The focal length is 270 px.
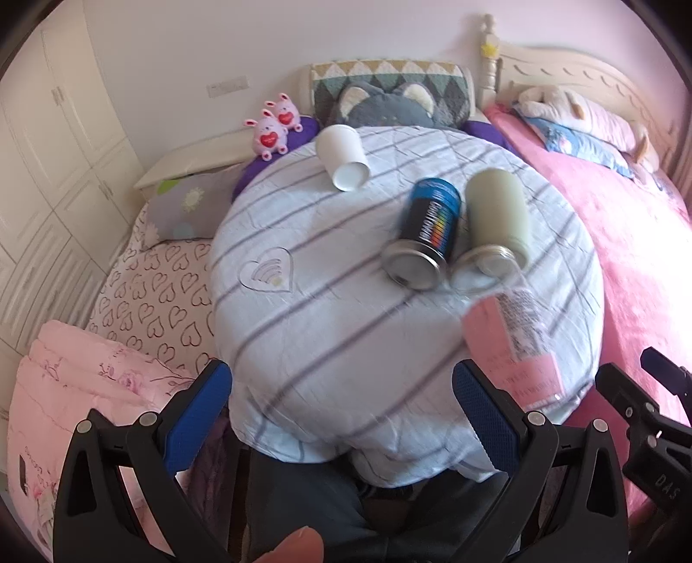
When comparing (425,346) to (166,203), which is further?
(166,203)

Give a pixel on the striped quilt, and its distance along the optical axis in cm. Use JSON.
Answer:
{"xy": [329, 329], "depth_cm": 23.6}

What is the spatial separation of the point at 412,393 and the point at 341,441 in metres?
0.093

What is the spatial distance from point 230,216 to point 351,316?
0.814 feet

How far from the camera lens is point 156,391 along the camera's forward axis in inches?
18.63

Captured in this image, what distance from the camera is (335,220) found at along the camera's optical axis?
320mm

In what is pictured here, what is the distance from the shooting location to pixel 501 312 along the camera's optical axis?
16.1 centimetres

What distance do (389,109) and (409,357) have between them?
92.8cm

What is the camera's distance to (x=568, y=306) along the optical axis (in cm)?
20.7

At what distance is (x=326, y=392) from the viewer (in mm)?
206

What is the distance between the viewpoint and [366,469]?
30.8 cm

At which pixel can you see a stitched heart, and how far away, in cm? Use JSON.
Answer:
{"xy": [266, 271], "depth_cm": 28.4}

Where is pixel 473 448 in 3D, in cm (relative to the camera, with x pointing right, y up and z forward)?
(12.0, -14.6, 18.4)

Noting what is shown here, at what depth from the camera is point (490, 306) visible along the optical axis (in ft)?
0.554

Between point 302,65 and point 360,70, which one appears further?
point 302,65

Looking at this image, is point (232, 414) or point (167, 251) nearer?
point (232, 414)

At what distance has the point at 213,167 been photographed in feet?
3.526

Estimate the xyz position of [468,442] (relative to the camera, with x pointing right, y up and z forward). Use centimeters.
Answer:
(10.9, -13.3, 17.8)

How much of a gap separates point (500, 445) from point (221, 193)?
1.097m
